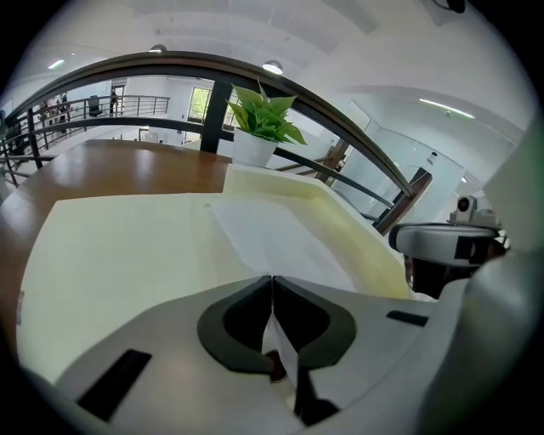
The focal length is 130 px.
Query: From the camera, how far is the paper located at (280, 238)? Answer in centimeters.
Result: 17.8 cm
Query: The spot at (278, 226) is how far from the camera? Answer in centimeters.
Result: 19.4 cm
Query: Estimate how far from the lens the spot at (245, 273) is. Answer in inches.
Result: 5.3 in
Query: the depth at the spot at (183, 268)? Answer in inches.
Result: 4.2 in
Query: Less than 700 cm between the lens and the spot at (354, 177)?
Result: yes
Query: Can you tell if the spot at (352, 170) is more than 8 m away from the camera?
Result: no
